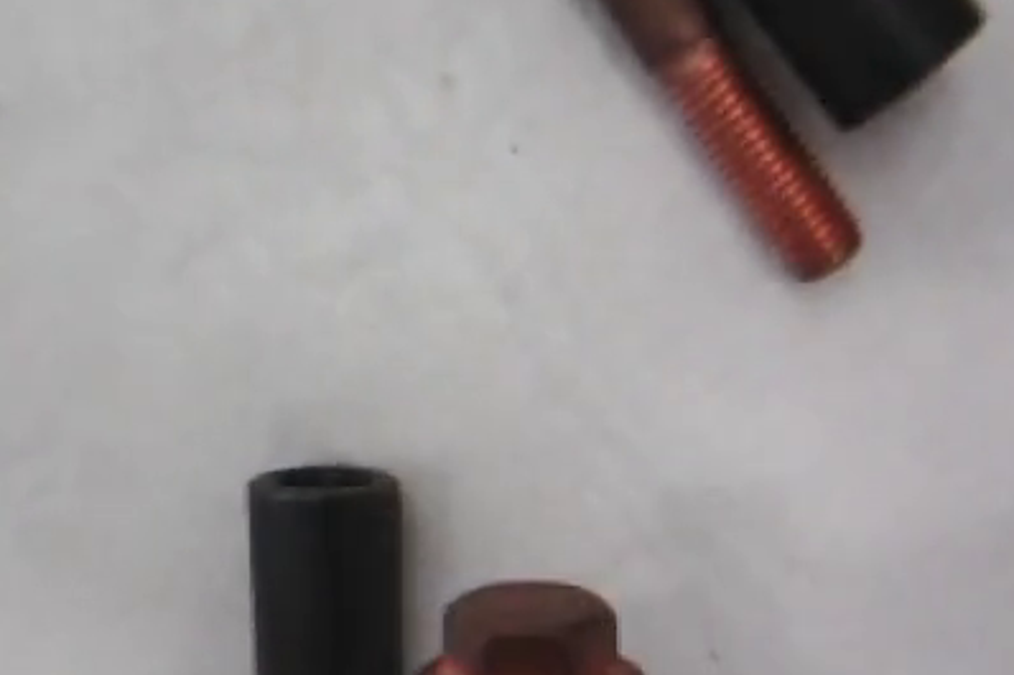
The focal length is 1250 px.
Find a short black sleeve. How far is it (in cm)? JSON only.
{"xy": [324, 617], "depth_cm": 13.8}
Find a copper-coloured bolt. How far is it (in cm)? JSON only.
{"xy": [531, 660], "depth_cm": 9.7}
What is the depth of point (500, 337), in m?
0.145
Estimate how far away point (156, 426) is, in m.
0.148
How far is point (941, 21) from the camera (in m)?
0.120
